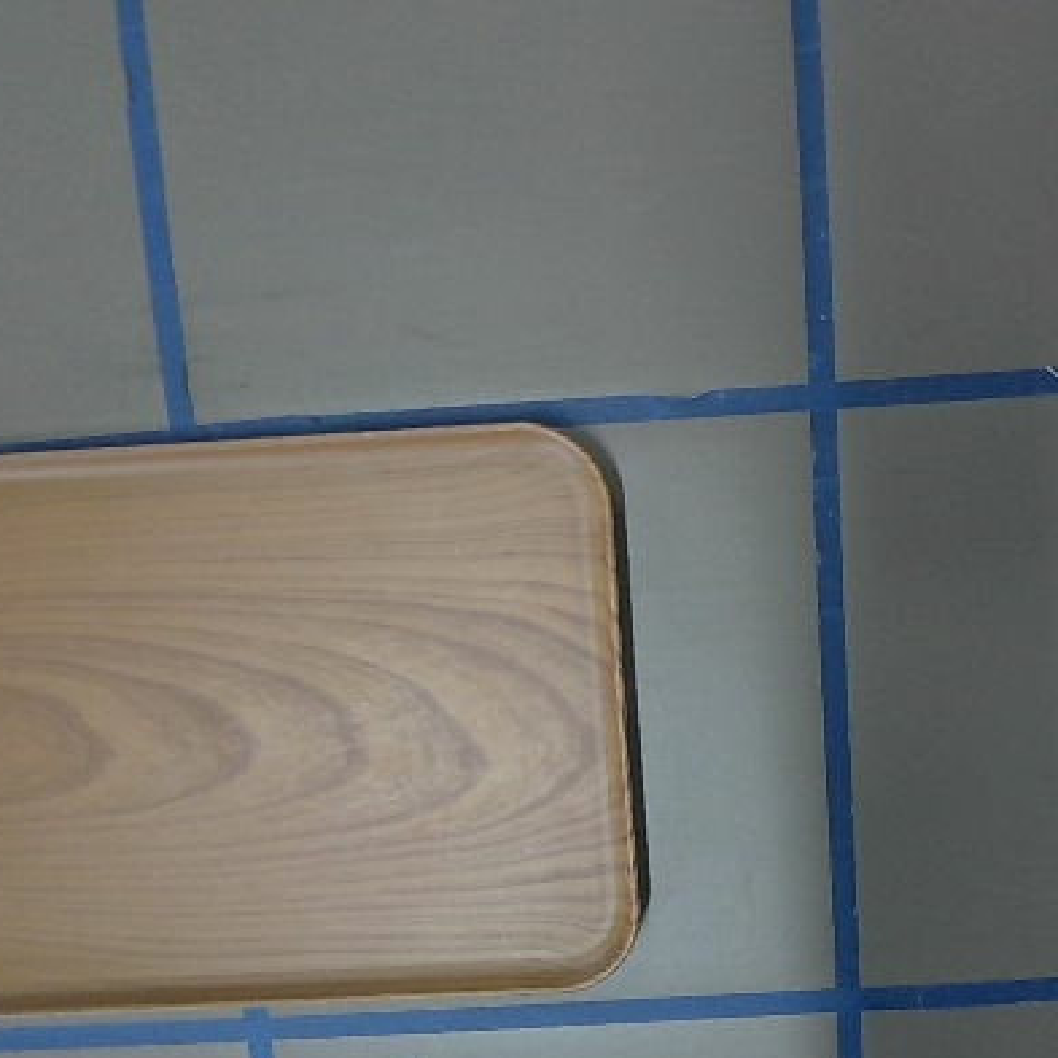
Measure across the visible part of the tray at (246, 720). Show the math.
Actual size ≈ 22.5 cm
Edges: (216, 445), (249, 1001)
Apparent size = √((249 − 216)² + (1001 − 445)²) = 557 px
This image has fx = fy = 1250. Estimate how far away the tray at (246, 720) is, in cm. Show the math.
Distance from the camera = focal length × actual size ÷ apparent size = 1250 × 22.5 ÷ 557 = 50.5 cm
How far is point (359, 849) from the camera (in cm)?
50.0
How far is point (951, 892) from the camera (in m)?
0.499
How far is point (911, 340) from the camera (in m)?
0.465
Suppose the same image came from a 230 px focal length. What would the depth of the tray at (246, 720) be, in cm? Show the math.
Distance from the camera = focal length × actual size ÷ apparent size = 230 × 22.5 ÷ 557 = 9.3 cm
